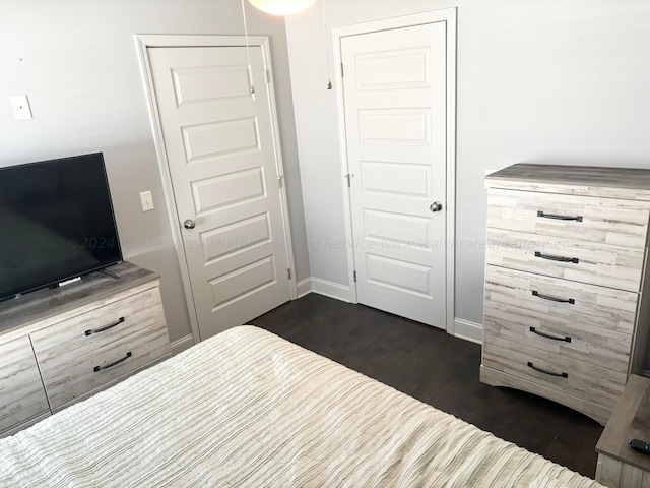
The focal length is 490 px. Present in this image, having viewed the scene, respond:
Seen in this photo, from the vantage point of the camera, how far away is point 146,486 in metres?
1.40

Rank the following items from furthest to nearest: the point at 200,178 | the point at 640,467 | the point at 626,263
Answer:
the point at 200,178
the point at 626,263
the point at 640,467

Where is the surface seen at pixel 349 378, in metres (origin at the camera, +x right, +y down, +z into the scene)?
(0.09, 0.50, 1.82)

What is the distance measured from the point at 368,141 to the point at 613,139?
1544 mm

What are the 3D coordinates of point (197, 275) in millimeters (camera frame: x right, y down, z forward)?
(-898, 218, 3428)

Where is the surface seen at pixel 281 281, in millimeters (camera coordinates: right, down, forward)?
(-358, 308, 4039)

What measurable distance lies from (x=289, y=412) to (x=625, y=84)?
2154mm

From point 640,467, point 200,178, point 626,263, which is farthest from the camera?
point 200,178

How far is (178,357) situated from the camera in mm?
2064

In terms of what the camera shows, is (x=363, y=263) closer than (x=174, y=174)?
No

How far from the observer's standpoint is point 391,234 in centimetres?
355

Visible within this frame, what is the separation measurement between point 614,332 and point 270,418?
1659mm

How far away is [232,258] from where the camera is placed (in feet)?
11.9

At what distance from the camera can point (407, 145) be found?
3242 millimetres

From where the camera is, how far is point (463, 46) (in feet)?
9.23

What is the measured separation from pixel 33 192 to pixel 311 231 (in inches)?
86.3

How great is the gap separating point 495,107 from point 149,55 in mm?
2067

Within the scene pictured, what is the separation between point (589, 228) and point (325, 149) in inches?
81.4

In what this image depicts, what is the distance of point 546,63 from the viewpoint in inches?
100

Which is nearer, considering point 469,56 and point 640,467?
point 640,467

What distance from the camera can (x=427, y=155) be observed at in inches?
124

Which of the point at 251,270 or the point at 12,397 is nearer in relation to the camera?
the point at 12,397

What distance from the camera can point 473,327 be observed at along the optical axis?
3268mm
